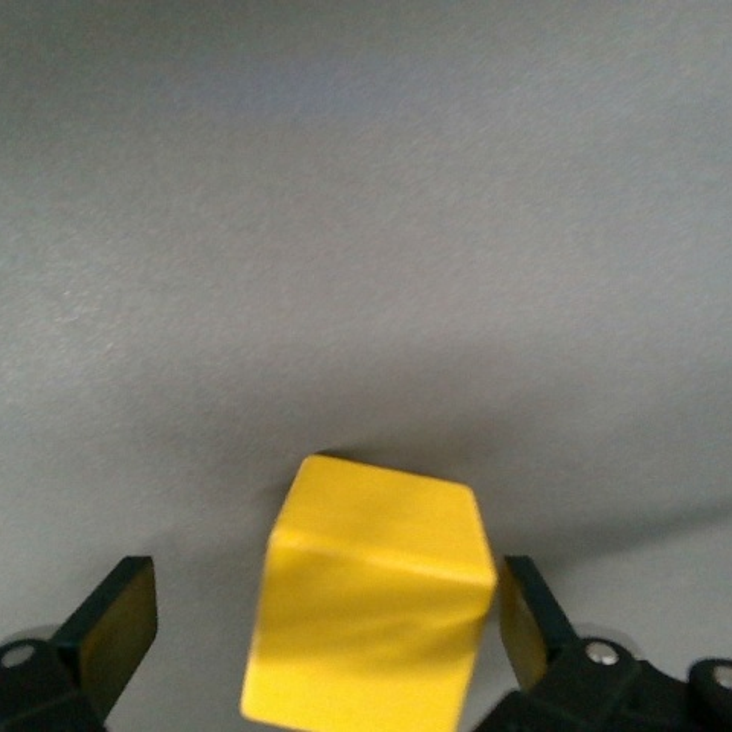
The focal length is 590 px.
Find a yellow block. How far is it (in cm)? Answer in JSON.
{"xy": [378, 578], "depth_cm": 11.7}
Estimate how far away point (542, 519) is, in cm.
17.2
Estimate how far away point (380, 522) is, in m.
0.130
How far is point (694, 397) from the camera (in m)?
0.162
